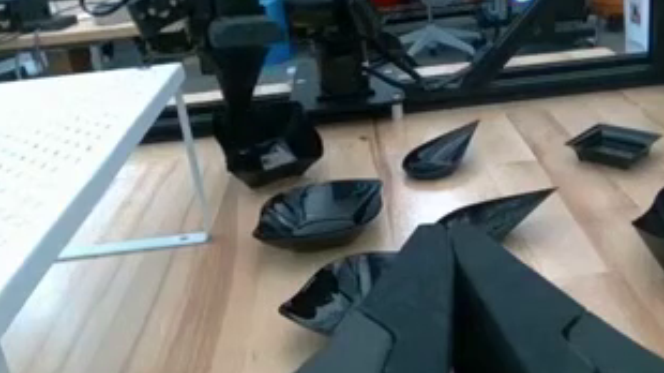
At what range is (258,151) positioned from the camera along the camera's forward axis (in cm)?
61.1

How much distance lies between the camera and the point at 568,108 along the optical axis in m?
0.702

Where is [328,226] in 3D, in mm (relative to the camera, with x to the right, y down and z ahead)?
(-1, 27, 490)

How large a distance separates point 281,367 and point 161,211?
256 millimetres

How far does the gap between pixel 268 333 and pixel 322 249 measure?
0.301 feet

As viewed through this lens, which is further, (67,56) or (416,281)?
(67,56)

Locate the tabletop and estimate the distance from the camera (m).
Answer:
(388, 148), 0.662 m

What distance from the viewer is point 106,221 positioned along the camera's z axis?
23.54 inches

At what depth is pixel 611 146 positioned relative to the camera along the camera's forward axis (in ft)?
1.884

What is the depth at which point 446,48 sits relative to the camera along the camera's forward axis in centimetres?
364.2

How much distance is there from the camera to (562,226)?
482 mm

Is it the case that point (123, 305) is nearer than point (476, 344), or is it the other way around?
point (476, 344)

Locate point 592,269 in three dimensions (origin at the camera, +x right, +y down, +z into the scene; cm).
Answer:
(16.4, 5.2, 42.7)

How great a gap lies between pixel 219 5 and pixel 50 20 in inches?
66.02

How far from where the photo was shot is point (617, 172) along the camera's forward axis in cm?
55.0

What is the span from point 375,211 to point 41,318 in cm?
23.1

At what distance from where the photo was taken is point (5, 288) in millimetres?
228
